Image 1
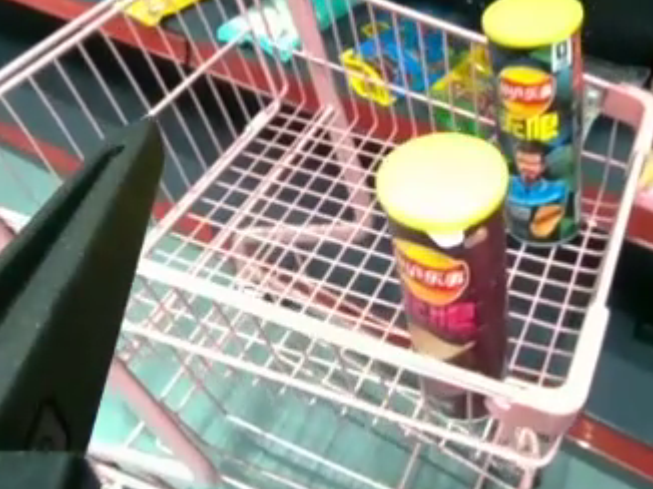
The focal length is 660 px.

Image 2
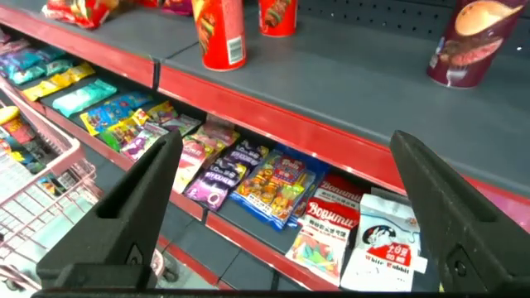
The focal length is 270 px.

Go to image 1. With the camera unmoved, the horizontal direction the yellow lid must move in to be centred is left.
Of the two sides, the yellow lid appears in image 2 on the left.
